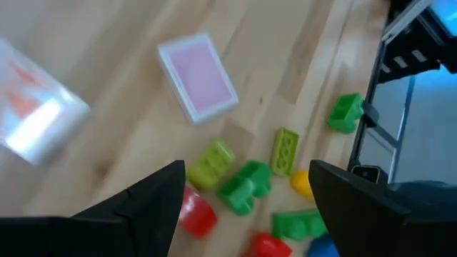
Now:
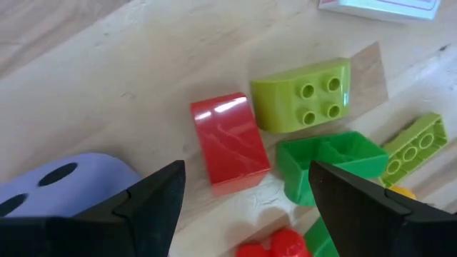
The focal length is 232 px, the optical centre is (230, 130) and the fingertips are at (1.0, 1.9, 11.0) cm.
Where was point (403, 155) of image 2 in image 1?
[283, 155]
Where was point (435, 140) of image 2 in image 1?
[293, 137]
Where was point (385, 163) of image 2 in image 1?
[269, 167]
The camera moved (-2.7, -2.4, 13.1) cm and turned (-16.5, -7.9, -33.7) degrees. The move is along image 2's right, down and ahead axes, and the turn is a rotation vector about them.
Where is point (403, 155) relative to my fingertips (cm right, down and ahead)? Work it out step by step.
Match in image 1: (283, 155)
Lens distortion: small
Corrected for the turn = (283, 155) rotated by (16.5, 7.9, 33.7) degrees = (311, 127)
Shift in x = 311 - 403 = -92 px
Pixels from centre = 311 - 230 = 81 px
Depth = (focal length * move right - pixels from centre * move ahead) / shift = (232 * (-2.7) - 81 * 13.1) / (-92) = (-626.4 - 1061.1) / (-92) = -1687.5 / (-92) = 18.3 cm
Right of the camera: about 13.9 cm
Down from the camera: about 2.0 cm
From the fingertips = (right, down, depth) - fingertips = (13.9, 2.0, 18.3) - (1.0, 1.9, 11.0) = (12.9, 0.1, 7.3) cm
Would closing now pinch that exact spot? no
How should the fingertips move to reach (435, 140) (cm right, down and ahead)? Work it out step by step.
Match in image 1: (293, 137)
Lens distortion: small
Corrected for the turn = (293, 137) rotated by (16.5, 7.9, 33.7) degrees = (332, 118)
Shift in x = 332 - 435 = -103 px
Pixels from centre = 332 - 230 = 102 px
Depth = (focal length * move right - pixels from centre * move ahead) / shift = (232 * (-2.7) - 102 * 13.1) / (-103) = (-626.4 - 1336.2) / (-103) = -1962.6 / (-103) = 19.1 cm
Right of the camera: about 17.2 cm
Down from the camera: about 0.8 cm
From the fingertips = (right, down, depth) - fingertips = (17.2, 0.8, 19.1) - (1.0, 1.9, 11.0) = (16.2, -1.1, 8.1) cm
Would closing now pinch that exact spot? no
